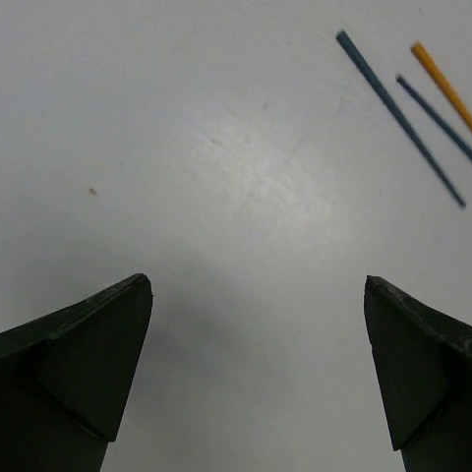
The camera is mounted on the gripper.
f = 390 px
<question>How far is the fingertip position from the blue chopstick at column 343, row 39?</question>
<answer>26.1 cm</answer>
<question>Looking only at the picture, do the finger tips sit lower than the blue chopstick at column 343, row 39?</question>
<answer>yes</answer>
